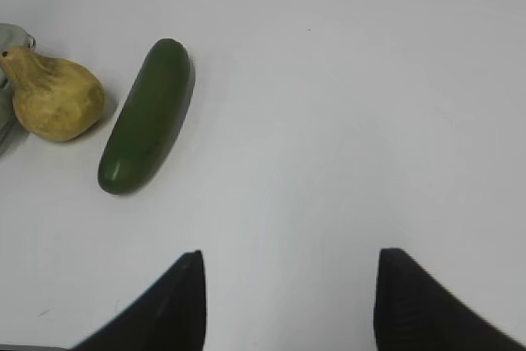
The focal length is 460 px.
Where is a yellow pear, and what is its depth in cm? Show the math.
Location: (58, 98)
Opposite edges: (36, 133), (59, 59)
Span in the image = √((59 - 36)² + (133 - 59)²) = 77 px
True span ≈ 6.8 cm
Depth = focal length · true span / span in the image = 460 · 6.8 / 77 = 40.6 cm
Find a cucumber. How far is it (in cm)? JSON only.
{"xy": [145, 131], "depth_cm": 39.7}
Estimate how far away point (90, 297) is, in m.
0.35
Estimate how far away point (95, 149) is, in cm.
43.2
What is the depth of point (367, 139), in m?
0.43
